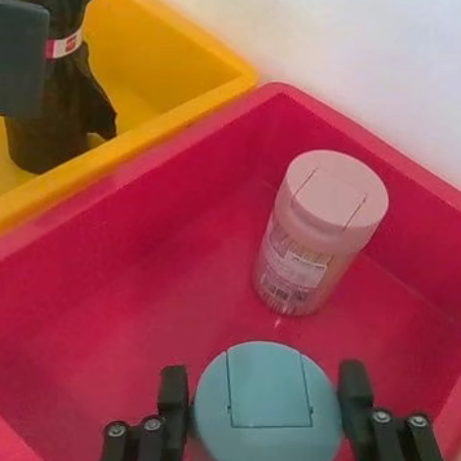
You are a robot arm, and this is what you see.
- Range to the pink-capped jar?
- 22.6 centimeters or so.
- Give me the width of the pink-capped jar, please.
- Something like 4.3 centimeters.
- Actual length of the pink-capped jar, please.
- I make the pink-capped jar about 8.8 centimeters.
